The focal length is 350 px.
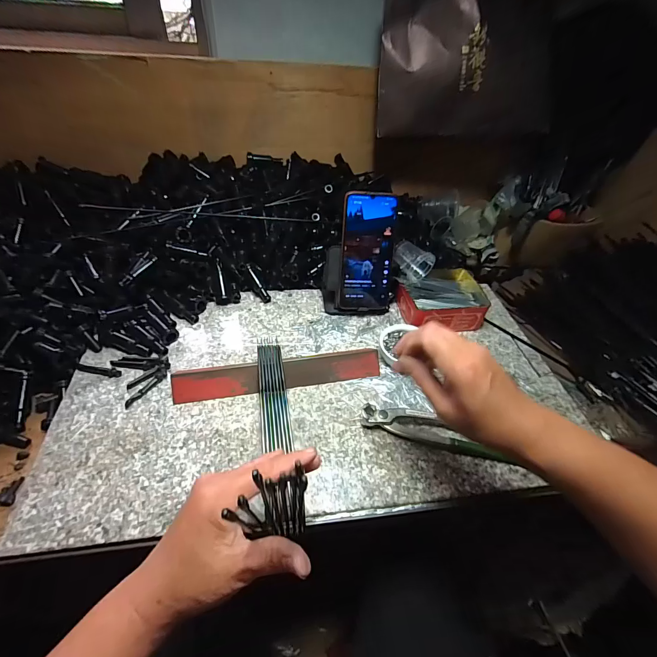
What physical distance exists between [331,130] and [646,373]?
2.074ft

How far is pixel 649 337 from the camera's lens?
477 mm

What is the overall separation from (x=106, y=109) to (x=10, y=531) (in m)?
0.652

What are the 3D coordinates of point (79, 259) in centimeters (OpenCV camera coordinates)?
(-37.2, -10.2, 52.0)

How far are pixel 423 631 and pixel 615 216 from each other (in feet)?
2.659

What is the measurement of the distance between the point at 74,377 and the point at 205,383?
16.7 cm

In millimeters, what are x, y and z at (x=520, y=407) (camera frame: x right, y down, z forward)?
(151, 62, 273)

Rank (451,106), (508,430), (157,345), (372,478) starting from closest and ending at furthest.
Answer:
1. (508,430)
2. (372,478)
3. (157,345)
4. (451,106)

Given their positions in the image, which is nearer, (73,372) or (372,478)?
(372,478)

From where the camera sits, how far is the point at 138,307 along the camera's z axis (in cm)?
50.4

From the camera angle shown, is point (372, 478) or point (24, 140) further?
point (24, 140)

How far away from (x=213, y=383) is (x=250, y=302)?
0.171m

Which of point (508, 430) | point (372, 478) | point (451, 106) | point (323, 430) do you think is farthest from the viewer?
point (451, 106)

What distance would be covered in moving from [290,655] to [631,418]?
1.718ft

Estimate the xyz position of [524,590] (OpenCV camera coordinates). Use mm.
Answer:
(408, 545, 725)

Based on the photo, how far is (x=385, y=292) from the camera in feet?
1.756

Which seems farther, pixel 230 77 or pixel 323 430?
pixel 230 77

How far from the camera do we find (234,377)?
17.16 inches

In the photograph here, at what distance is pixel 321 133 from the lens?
656 millimetres

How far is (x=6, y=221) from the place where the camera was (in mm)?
526

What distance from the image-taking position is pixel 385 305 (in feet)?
1.793

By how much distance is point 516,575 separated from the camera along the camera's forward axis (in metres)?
0.735

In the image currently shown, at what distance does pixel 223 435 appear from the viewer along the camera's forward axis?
0.396 m
